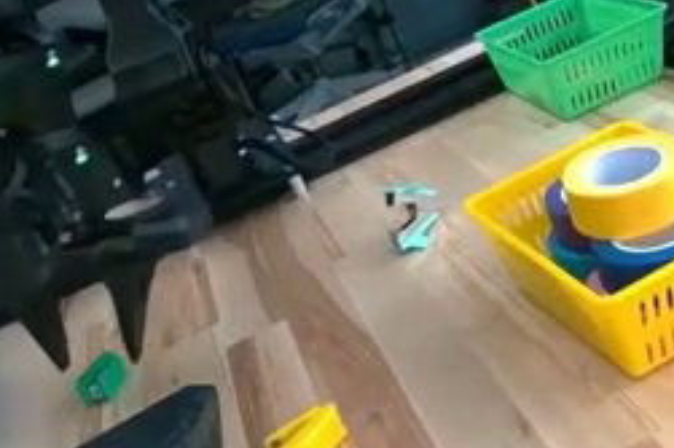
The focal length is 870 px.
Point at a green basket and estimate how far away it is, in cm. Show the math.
Pixel: (578, 49)
Endpoints: (507, 83), (663, 12)
Size in the image = √((663 − 507)² + (83 − 12)²) = 171 px
Actual size ≈ 14.3 cm
Distance from the camera = focal length × actual size ÷ size in the image = 870 × 14.3 ÷ 171 = 72.8 cm
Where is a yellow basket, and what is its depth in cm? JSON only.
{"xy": [643, 323], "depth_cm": 38.3}
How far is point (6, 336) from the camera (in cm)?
73.5
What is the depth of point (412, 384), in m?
0.464
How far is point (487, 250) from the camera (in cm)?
55.6
